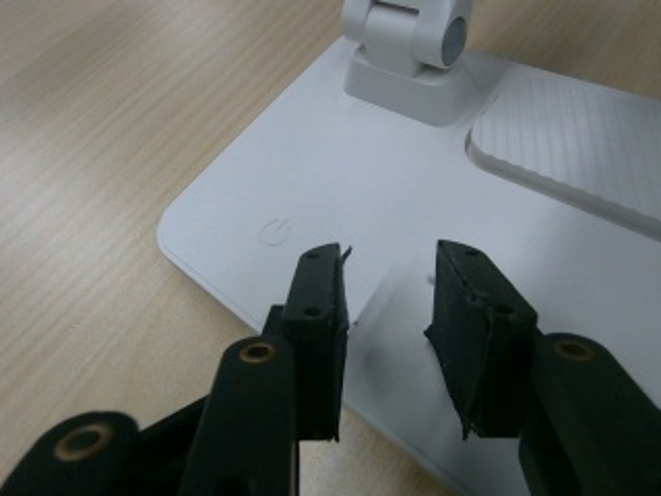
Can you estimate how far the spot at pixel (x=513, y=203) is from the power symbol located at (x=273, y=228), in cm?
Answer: Roughly 7.1 cm in a straight line.
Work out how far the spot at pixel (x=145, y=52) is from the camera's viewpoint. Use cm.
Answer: Depth: 25.0 cm.
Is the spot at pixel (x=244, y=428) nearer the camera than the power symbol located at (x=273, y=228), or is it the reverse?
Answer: The closer one is the spot at pixel (x=244, y=428).
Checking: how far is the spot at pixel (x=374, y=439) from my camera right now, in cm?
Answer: Somewhere near 11.4 cm.
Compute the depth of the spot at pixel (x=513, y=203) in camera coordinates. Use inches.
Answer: Approximately 4.7 in.
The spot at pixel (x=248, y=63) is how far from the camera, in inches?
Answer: I'd estimate 8.7 in.
